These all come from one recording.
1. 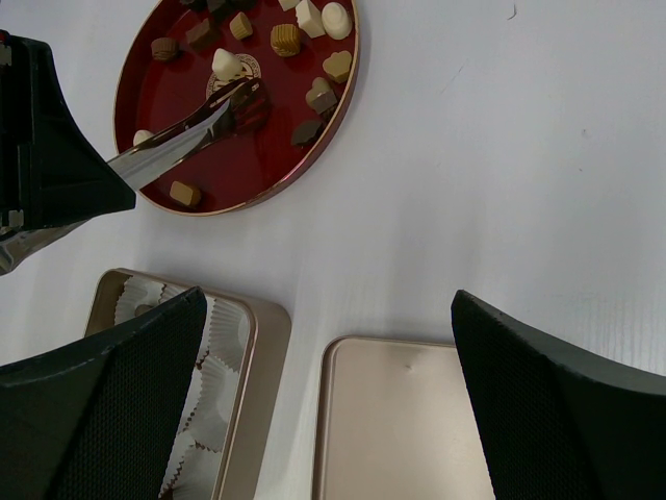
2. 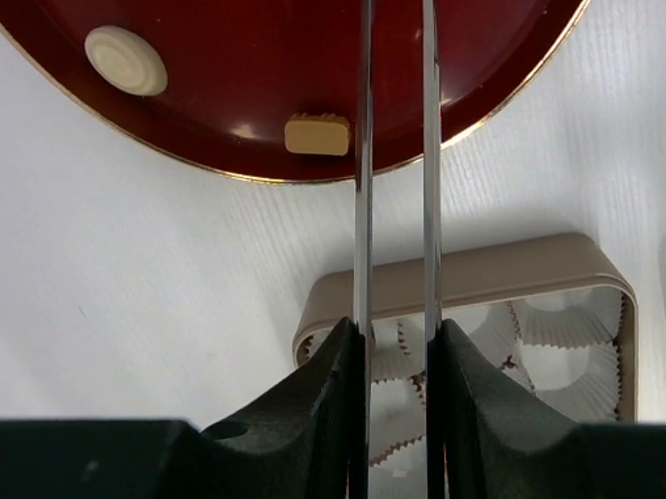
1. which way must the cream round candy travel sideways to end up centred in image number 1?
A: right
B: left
A
